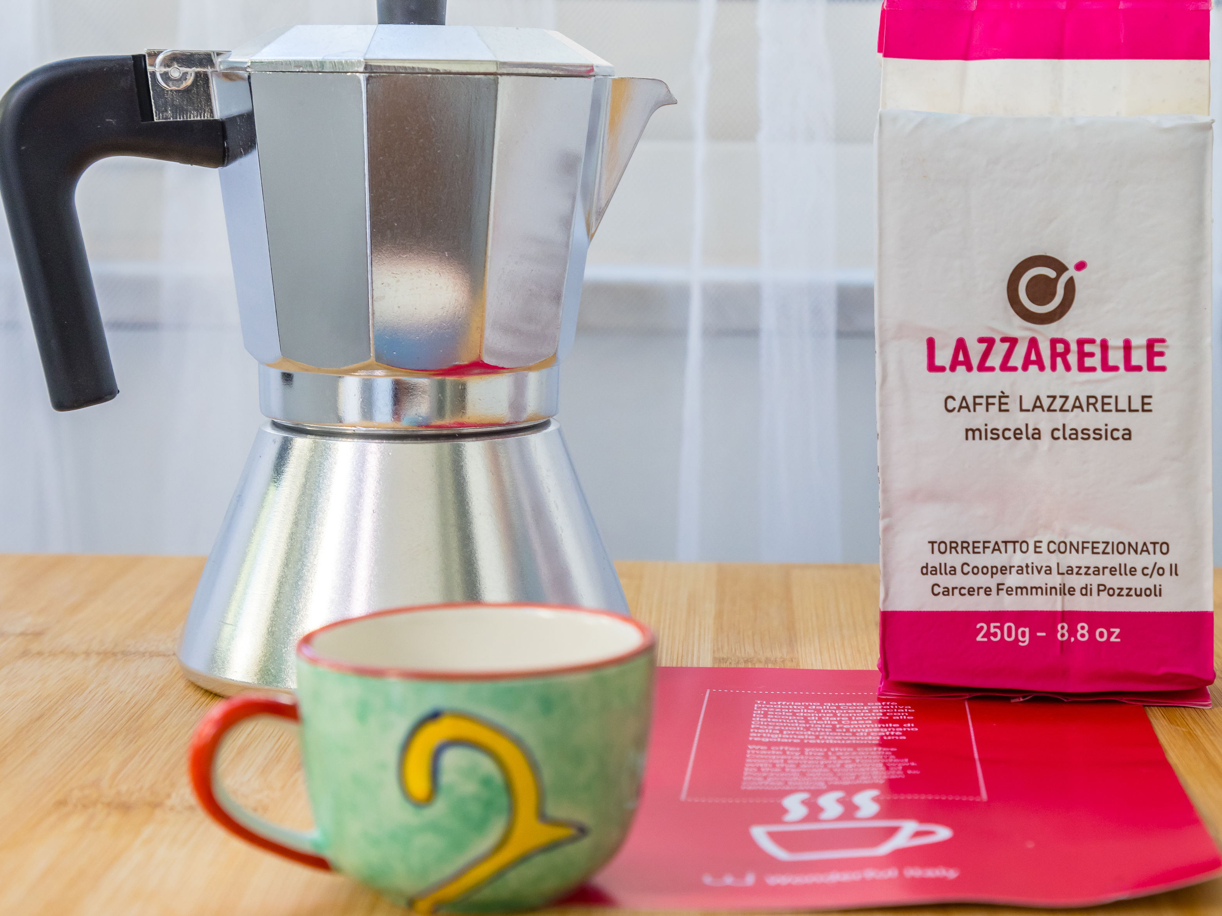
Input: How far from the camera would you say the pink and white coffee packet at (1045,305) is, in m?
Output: 0.560 metres.
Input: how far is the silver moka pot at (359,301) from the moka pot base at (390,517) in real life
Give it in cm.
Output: Somewhere around 5.6 centimetres.
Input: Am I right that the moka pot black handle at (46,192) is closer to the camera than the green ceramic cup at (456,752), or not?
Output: no
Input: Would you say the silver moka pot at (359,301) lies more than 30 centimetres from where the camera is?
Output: yes
